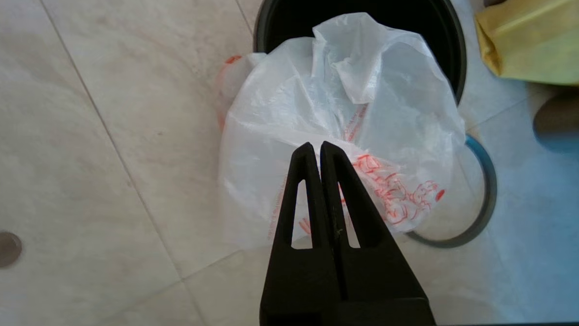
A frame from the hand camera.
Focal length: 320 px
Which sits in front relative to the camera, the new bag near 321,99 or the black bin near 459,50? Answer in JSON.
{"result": "new bag"}
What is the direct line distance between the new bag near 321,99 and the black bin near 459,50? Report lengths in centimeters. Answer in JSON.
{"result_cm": 22.1}
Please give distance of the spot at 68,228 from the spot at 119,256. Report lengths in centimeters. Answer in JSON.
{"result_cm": 9.2}
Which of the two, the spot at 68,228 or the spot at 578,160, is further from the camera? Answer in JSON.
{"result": "spot at 578,160"}
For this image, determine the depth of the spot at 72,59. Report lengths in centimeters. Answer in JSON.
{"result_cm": 53.6}
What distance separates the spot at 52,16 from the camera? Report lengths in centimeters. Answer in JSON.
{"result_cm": 53.2}
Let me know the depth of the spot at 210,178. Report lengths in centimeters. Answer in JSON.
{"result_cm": 57.8}
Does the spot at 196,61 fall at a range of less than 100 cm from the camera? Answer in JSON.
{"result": true}
